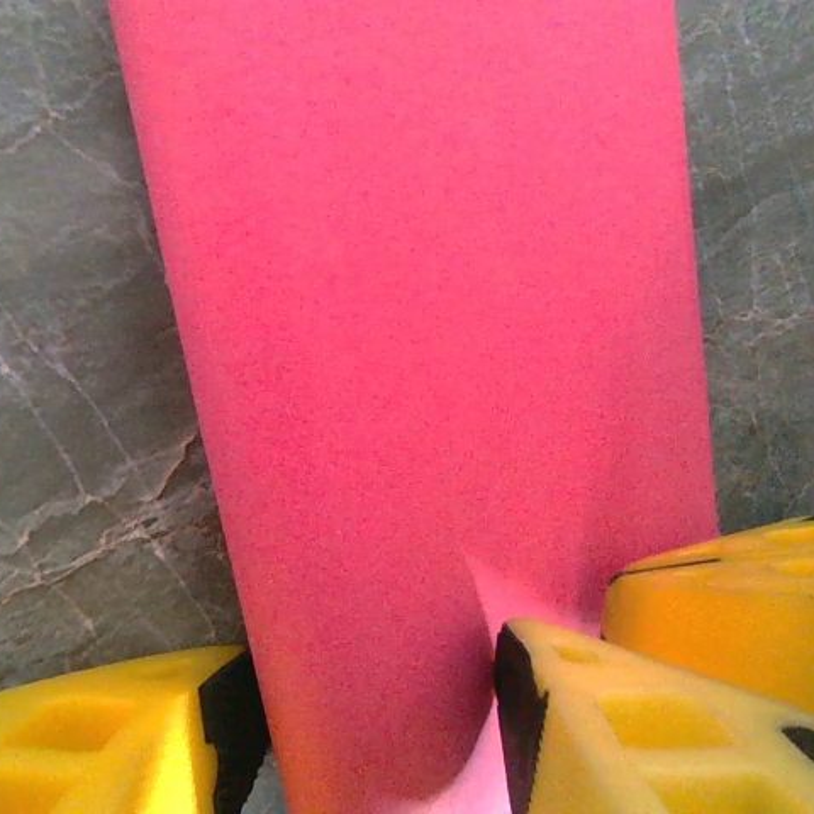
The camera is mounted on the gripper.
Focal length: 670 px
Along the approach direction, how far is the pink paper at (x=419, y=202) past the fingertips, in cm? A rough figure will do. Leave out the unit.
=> 2
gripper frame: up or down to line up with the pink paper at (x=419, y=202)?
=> up
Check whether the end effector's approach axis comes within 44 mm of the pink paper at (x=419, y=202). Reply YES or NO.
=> NO
